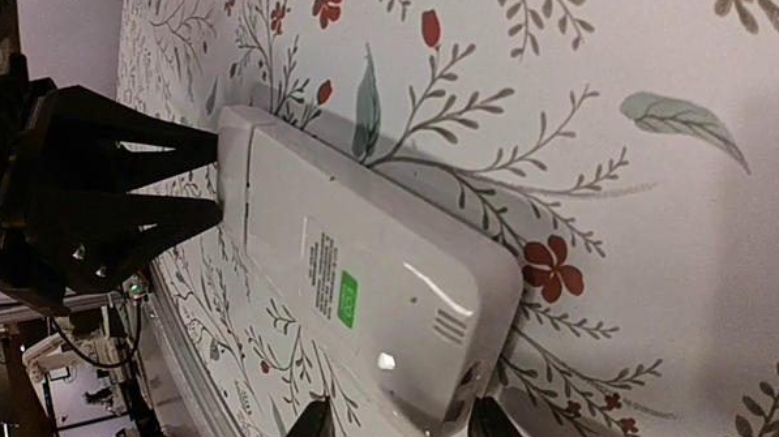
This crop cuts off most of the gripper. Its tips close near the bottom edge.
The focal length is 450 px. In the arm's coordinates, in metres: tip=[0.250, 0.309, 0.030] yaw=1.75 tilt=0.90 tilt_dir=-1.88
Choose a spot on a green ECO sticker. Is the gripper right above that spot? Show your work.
Green ECO sticker: at (347, 299)
Going straight down, the gripper lands at: (411, 414)
Offset right in the image ≈ -0.022 m
Offset up in the image ≈ 0.024 m
Image right, in the arm's axes = (cos(yaw), sin(yaw)) = (cos(1.75), sin(1.75)) = (-0.178, 0.984)
Image up, in the arm's axes = (-sin(yaw), cos(yaw)) = (-0.984, -0.178)
Move = offset right × image right + offset up × image up = -0.022 × (-0.178, 0.984) + 0.024 × (-0.984, -0.178) = (-0.020, -0.026) m
New position = tip + move = (0.250, 0.309) + (-0.020, -0.026) = (0.230, 0.283) m
Length of the move = √((-0.020)² + (-0.026)²) = 0.033 m
Lined up (within 0.02 m)? 0.033 ≥ 0.02, so no
